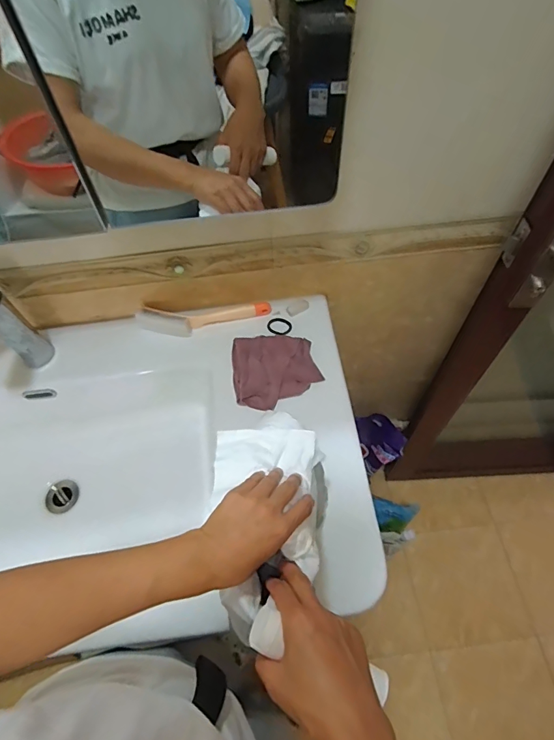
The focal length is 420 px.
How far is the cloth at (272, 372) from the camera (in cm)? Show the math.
Endpoints: (232, 377), (324, 377)
True span: about 15.1 cm
Apparent span = 324 - 232 = 92 px
Depth = focal length * true span / apparent span = 420 * 15.1 / 92 = 68.9 cm
